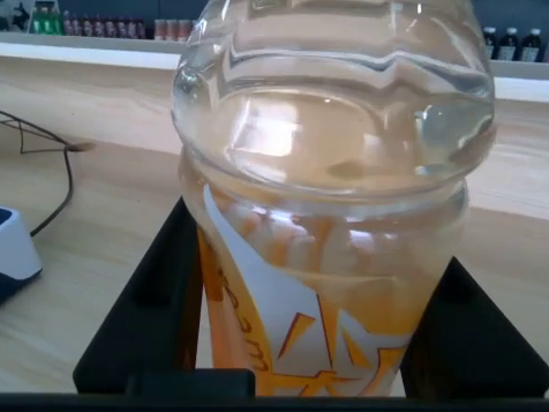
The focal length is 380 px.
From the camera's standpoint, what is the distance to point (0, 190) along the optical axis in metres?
0.51

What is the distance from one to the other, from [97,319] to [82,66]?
1.602 ft

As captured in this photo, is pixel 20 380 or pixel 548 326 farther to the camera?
pixel 548 326

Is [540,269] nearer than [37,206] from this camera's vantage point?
Yes

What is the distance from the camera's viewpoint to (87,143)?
677 millimetres

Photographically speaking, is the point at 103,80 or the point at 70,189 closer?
the point at 70,189

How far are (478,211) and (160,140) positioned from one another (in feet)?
1.61

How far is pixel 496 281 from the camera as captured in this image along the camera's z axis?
1.209ft

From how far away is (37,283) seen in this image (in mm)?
351

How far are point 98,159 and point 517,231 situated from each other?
0.61 m

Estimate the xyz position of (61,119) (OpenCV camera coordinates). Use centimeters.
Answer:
(-40.7, -16.5, 69.9)

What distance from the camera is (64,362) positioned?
0.28m

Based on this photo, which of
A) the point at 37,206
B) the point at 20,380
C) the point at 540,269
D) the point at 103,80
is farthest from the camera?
the point at 103,80

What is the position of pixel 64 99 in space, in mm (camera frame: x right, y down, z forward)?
(-389, -196, 676)

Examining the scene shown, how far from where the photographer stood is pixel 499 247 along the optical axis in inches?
16.32

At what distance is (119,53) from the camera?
0.46 m

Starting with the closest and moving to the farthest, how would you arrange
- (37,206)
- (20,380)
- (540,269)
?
(20,380) < (540,269) < (37,206)

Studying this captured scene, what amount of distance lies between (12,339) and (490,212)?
0.52 m

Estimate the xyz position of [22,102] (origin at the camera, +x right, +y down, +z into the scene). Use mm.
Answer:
(-496, -204, 715)

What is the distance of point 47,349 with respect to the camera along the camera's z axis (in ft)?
0.94

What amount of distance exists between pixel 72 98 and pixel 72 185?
0.749 ft

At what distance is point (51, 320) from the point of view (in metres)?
0.31

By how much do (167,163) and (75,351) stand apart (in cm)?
37.0
